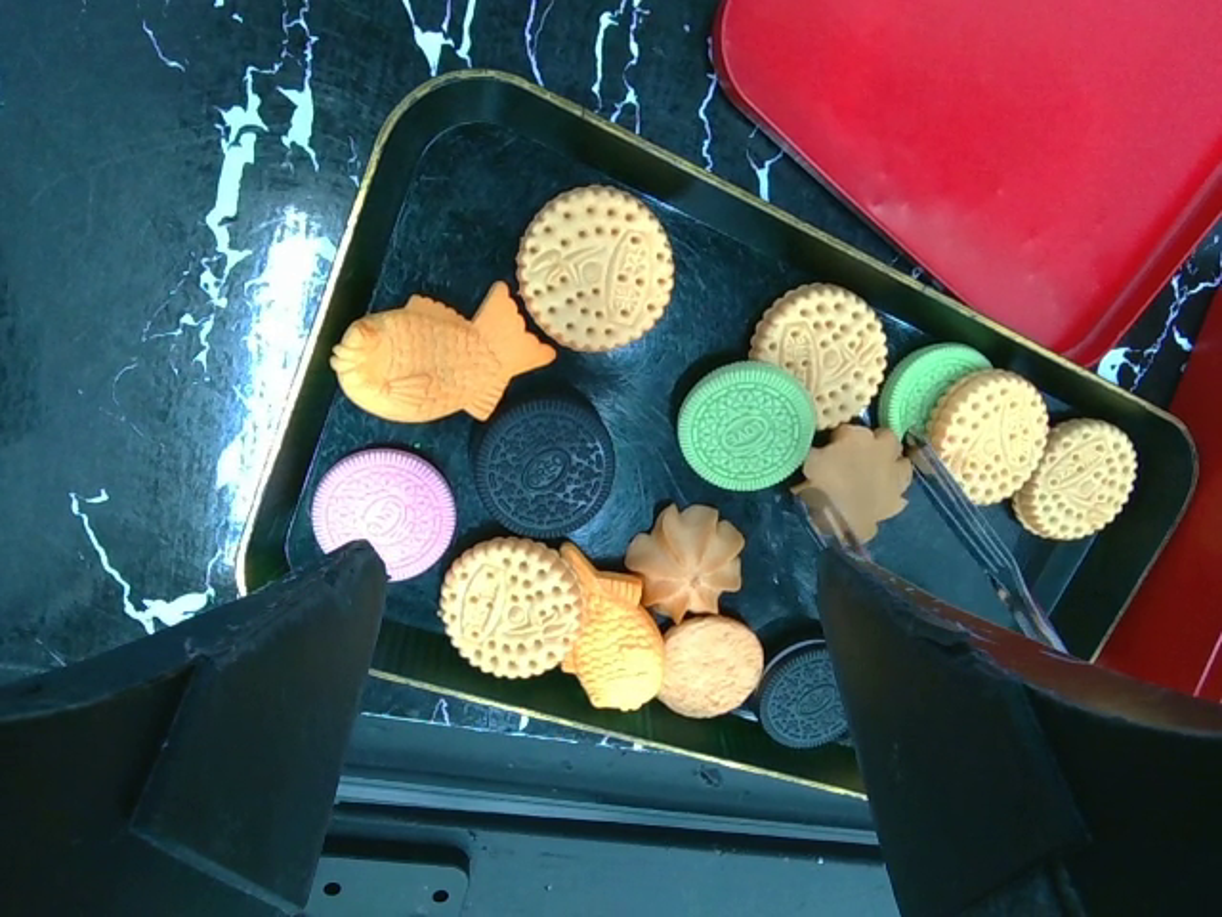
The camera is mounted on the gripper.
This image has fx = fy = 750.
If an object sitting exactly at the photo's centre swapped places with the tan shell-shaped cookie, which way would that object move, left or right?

right

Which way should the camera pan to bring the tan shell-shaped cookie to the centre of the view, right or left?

right

